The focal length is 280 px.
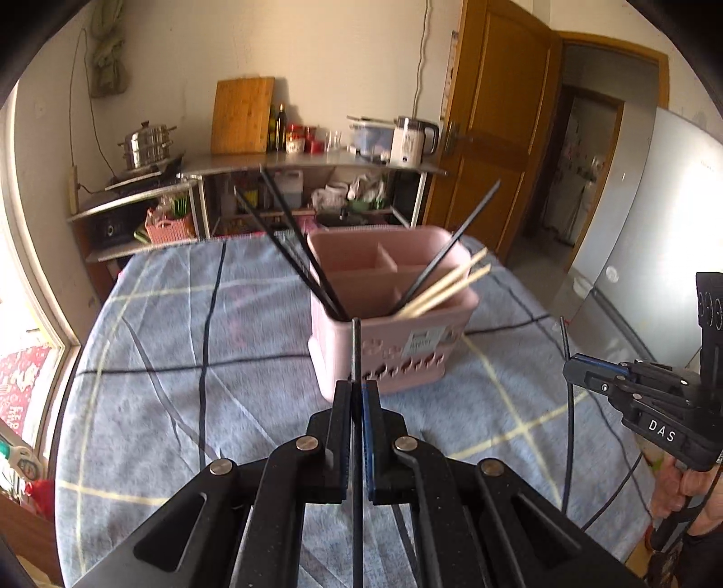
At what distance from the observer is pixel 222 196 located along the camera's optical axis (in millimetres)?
1251

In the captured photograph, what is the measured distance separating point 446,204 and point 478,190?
0.236 m

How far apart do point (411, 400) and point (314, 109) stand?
155.7 centimetres

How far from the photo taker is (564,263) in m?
2.486

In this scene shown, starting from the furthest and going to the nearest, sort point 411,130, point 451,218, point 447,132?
1. point 451,218
2. point 447,132
3. point 411,130

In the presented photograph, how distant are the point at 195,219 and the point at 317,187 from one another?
75.1 cm

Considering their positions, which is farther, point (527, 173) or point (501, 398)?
point (527, 173)

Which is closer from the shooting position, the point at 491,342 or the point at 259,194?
the point at 491,342

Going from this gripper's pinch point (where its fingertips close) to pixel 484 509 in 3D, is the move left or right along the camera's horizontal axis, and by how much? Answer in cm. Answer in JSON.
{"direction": "right", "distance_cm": 3.3}

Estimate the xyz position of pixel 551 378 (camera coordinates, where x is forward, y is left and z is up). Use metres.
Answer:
(0.320, -0.277, -0.088)

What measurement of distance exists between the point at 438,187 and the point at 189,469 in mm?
1541

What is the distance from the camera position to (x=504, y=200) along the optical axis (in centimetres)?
150.1

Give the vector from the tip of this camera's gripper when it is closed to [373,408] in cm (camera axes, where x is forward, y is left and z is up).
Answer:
(-3.2, -0.6, 0.1)

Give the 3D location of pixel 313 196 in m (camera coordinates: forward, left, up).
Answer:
(1.439, 0.250, 0.668)

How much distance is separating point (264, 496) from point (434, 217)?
1.610 metres

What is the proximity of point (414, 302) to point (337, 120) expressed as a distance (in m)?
1.517

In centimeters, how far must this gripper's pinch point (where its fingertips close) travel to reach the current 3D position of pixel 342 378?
13.0

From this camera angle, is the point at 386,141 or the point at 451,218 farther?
the point at 451,218

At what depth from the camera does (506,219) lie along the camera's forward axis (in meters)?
1.615

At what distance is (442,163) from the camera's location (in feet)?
4.092

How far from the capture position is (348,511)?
19.3cm

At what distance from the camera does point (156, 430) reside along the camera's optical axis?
211 mm

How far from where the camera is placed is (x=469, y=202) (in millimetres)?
1454

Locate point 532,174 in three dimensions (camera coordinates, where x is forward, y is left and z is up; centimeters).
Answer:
(139.7, -115.4, 93.9)

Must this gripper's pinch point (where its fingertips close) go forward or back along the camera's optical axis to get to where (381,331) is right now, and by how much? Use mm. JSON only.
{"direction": "forward", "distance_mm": 93}

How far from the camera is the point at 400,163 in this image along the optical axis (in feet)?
3.681

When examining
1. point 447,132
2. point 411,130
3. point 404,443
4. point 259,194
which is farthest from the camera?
point 259,194
